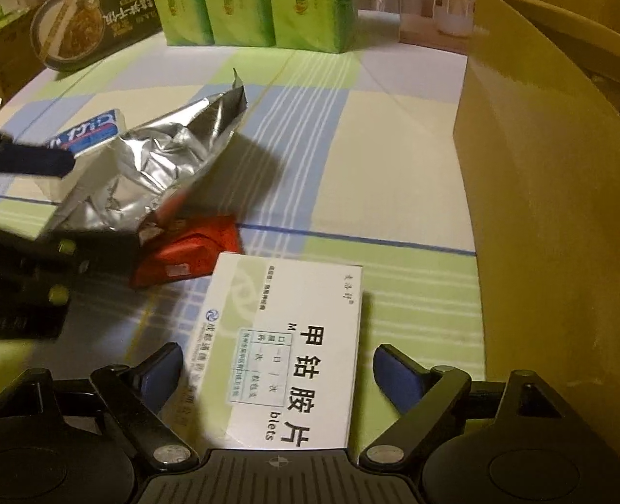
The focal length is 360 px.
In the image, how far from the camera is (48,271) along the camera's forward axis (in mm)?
103

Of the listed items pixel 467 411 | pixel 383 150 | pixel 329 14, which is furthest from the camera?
pixel 329 14

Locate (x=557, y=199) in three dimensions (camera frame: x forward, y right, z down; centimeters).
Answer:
(10.3, 8.5, -1.8)

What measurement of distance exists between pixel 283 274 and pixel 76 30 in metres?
0.50

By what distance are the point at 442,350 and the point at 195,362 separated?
117 millimetres

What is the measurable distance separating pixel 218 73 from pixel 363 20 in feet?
0.79

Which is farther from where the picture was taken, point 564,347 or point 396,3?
point 396,3

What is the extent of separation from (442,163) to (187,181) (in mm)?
178

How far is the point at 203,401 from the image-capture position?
11.2 cm

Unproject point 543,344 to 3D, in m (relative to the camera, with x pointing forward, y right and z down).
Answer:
(0.104, 0.081, 0.031)

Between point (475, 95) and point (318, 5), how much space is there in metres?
0.22

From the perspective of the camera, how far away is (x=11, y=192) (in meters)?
0.25

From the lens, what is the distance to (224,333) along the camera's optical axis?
128mm

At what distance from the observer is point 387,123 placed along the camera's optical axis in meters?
0.28

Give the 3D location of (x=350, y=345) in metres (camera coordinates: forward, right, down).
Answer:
(0.127, 0.015, 0.033)

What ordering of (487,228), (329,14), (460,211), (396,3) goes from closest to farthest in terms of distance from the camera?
(487,228) → (460,211) → (329,14) → (396,3)

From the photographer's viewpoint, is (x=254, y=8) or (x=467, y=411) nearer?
(x=467, y=411)

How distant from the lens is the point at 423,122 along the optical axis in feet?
0.92

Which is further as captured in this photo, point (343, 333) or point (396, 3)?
point (396, 3)

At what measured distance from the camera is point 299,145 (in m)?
0.26

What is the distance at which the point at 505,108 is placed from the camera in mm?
152

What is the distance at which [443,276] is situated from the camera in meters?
0.19

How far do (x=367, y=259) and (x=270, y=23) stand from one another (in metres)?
0.32
